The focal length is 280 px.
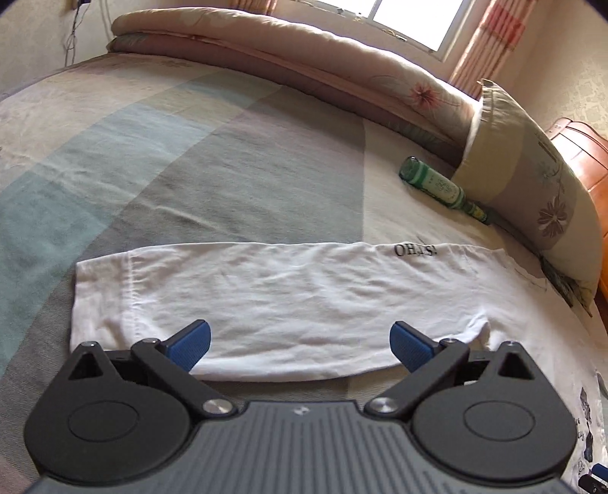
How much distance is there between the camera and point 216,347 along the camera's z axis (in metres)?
0.178

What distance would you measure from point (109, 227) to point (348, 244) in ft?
0.776

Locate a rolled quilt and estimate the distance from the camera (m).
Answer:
(289, 72), 0.656 m

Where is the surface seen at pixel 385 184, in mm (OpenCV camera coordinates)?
(139, -119, 442)

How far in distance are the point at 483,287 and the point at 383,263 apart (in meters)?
0.190

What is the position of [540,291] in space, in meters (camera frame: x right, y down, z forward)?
(0.489, 0.071, 0.422)

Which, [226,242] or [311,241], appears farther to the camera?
[311,241]

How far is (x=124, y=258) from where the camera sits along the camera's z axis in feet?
0.637

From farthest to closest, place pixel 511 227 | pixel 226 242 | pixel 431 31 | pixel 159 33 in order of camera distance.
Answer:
1. pixel 431 31
2. pixel 159 33
3. pixel 511 227
4. pixel 226 242

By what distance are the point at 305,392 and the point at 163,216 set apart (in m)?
0.195

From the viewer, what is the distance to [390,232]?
1.142ft

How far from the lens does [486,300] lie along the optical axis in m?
0.333

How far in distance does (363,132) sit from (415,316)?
485mm

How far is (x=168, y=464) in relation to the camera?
0.129 feet

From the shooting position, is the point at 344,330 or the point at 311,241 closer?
the point at 344,330

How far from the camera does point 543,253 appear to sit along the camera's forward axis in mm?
537

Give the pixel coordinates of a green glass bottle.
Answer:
(441,188)

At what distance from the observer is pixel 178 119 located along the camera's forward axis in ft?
1.232

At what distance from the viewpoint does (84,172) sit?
23.9 cm
